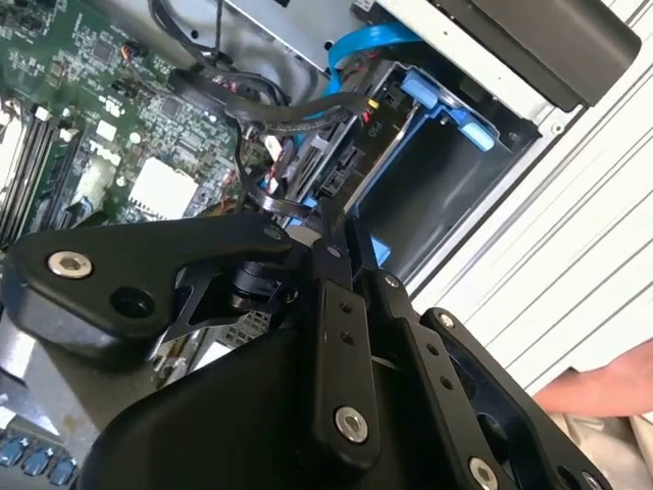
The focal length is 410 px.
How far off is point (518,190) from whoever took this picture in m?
0.345
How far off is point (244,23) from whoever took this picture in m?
0.298
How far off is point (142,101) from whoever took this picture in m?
0.310
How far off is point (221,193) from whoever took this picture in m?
0.337
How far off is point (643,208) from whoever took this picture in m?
0.343
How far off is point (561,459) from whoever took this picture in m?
0.082
